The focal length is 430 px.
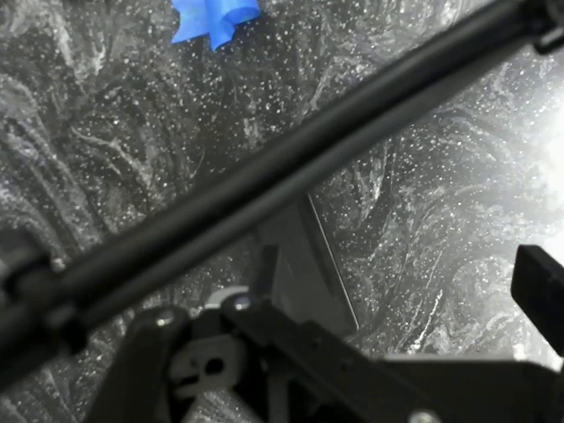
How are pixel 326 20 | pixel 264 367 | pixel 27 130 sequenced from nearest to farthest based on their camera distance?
pixel 264 367
pixel 326 20
pixel 27 130

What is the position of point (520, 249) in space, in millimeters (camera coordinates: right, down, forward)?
(85, 14, 148)

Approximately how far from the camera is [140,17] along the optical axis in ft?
0.89

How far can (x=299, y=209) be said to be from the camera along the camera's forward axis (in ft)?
0.96

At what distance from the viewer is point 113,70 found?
28.0cm

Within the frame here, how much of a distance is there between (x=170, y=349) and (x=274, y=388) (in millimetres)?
25

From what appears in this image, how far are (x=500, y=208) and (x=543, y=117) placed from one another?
0.213ft

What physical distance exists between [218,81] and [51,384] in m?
0.25

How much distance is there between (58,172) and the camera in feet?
0.97

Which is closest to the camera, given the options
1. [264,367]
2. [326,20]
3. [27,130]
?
[264,367]

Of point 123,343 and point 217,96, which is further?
point 217,96

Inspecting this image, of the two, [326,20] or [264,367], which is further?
[326,20]

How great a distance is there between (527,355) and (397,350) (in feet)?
0.32

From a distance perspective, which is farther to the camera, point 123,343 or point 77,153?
point 77,153

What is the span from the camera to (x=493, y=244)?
29.1 centimetres

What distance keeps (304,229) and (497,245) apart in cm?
13.5

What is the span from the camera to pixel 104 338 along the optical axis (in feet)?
1.05

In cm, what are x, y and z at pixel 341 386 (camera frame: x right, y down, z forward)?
(1.1, 3.2, 7.8)

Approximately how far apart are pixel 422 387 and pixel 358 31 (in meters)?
0.23

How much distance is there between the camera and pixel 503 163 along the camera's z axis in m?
0.28

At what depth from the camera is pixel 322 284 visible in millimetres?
304

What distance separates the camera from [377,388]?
0.246 feet

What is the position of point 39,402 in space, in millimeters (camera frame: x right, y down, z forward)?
(-178, 141, 333)
